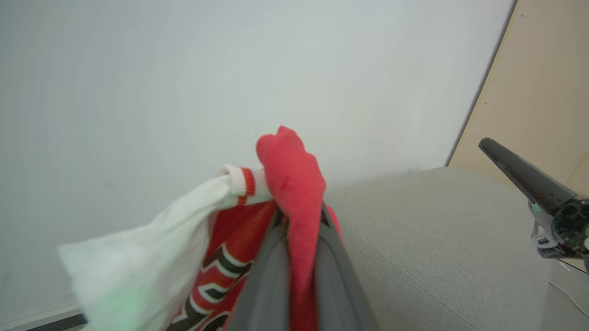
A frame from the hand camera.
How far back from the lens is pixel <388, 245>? 48.8 cm
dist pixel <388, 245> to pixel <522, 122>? 116.0 cm
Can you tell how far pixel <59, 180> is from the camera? 39.2 cm
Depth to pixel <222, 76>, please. 49.6 cm
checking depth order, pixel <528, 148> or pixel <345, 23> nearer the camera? pixel <345, 23>
